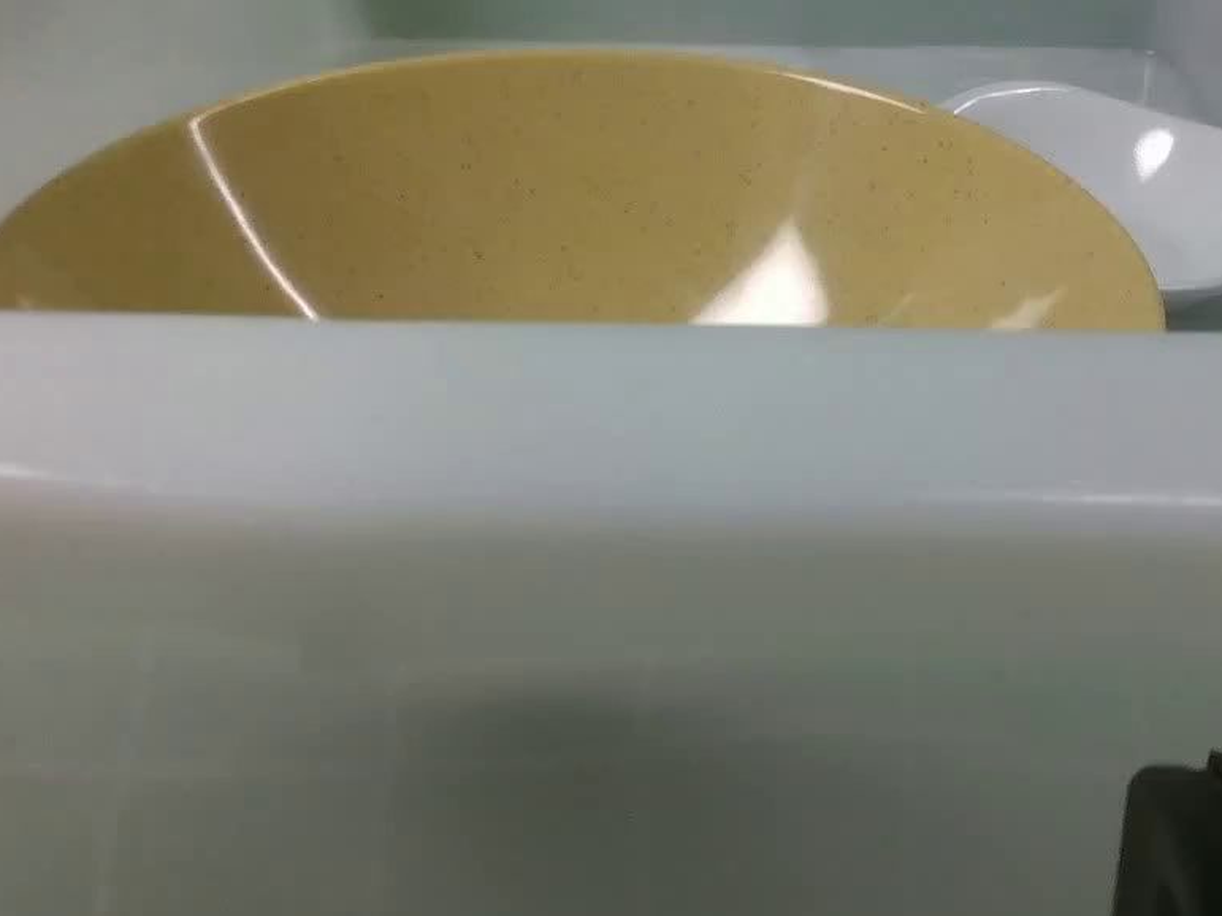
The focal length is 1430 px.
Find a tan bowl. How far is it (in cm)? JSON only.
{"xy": [485, 186], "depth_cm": 34.4}
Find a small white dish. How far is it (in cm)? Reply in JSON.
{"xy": [1211, 194], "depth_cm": 43.8}
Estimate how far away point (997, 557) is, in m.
0.128
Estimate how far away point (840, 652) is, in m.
0.142
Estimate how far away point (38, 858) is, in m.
0.190
